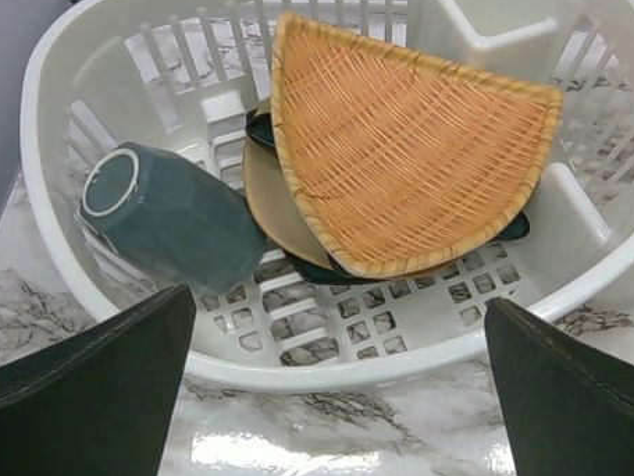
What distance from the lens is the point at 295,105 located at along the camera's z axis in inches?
16.26

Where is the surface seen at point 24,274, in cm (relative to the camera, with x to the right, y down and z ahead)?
(-24.8, 3.1, 47.8)

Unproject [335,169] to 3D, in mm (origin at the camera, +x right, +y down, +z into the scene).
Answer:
(14, -51, 403)

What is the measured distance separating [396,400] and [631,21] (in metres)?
0.31

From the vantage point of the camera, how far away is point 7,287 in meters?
0.47

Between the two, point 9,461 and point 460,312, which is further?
point 460,312

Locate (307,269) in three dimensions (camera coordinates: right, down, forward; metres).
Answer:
(-0.006, 0.023, 0.394)

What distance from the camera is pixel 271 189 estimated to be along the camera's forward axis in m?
0.42

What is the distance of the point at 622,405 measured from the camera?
0.239 ft

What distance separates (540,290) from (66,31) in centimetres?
39.1

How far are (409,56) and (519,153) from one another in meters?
0.12

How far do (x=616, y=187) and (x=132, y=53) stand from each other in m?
0.43

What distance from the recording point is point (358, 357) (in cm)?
41.5

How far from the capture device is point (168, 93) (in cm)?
46.9

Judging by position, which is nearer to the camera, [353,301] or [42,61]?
[42,61]

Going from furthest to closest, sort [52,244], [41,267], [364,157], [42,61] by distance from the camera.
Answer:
[41,267] > [364,157] > [42,61] > [52,244]

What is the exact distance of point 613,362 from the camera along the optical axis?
92mm

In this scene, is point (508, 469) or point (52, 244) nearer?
point (52, 244)

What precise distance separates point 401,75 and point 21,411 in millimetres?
408

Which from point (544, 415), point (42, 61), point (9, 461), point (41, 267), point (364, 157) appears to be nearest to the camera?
point (9, 461)

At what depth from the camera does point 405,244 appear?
0.35 metres

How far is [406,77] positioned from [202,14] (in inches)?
6.52

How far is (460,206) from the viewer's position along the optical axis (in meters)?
0.38
